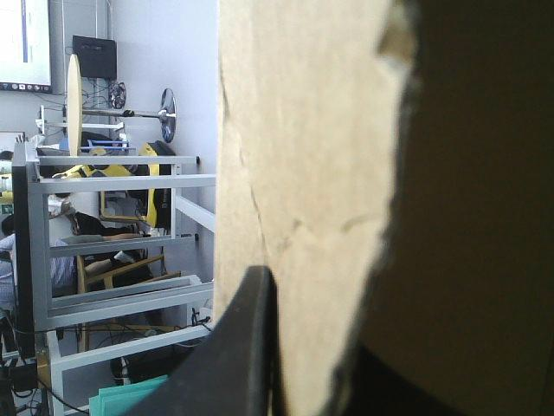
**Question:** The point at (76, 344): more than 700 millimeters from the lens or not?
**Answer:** Yes

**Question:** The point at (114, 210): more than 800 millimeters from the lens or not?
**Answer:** Yes

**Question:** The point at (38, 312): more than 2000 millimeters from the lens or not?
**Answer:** No

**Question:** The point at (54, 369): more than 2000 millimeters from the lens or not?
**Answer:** No

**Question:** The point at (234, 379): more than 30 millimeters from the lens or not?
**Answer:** Yes

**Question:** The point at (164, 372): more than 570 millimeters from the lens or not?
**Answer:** Yes

